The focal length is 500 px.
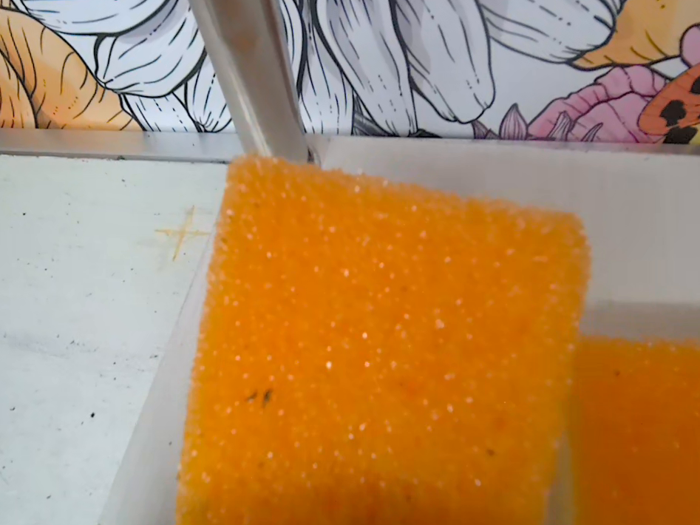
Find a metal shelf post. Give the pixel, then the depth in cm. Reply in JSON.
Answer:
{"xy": [233, 12], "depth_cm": 15.0}

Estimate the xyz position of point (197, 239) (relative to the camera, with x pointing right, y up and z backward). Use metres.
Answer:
(-0.087, 0.011, -0.282)

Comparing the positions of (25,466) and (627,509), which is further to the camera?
(25,466)

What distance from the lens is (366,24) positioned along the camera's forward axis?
0.904ft

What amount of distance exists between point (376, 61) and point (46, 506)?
0.268 meters

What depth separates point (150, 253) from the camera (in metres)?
0.281

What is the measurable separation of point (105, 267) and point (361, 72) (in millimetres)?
180

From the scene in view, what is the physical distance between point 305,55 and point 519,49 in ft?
0.376

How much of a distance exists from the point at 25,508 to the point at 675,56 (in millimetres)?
371

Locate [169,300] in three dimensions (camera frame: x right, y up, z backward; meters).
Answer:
(-0.097, -0.020, -0.262)

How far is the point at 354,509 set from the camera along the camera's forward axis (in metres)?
0.081

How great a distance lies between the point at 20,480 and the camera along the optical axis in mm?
218

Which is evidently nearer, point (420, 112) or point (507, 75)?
point (507, 75)

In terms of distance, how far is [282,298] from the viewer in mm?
87

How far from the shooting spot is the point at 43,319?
0.265 m

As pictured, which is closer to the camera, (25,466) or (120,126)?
(25,466)

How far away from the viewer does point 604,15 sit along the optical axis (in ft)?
0.837

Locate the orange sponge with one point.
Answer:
[372,393]

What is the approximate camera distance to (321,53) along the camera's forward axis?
0.961ft
